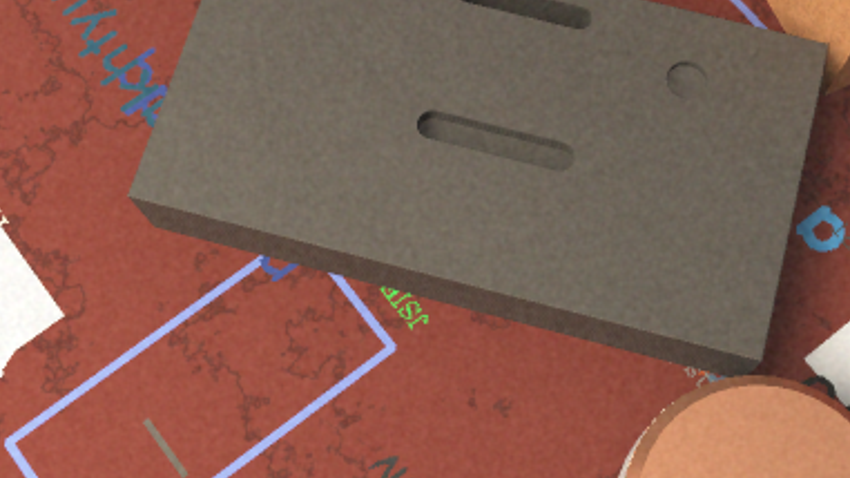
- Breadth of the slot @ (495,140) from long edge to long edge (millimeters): 10 millimetres
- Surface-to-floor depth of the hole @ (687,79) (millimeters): 3 millimetres
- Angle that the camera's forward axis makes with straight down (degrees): 19 degrees
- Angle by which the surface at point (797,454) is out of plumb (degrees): 90 degrees
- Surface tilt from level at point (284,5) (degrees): 0 degrees
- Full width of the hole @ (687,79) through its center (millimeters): 14 millimetres
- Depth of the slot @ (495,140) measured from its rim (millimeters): 6 millimetres
